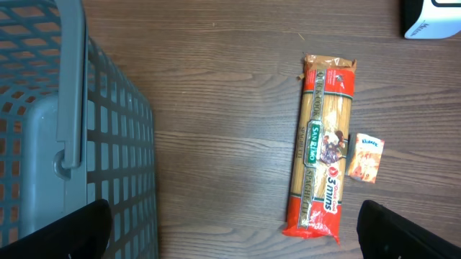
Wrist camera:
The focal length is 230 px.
- Is the grey basket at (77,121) inside 4.3 in of the manipulator's finger tips? Yes or no?
- no
